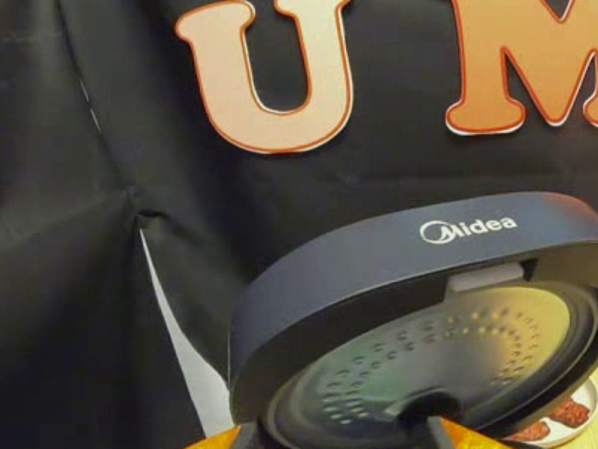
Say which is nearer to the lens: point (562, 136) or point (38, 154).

point (562, 136)

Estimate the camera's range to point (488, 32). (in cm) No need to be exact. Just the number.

58

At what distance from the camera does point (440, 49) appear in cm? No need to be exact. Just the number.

62

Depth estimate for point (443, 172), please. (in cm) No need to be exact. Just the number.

69

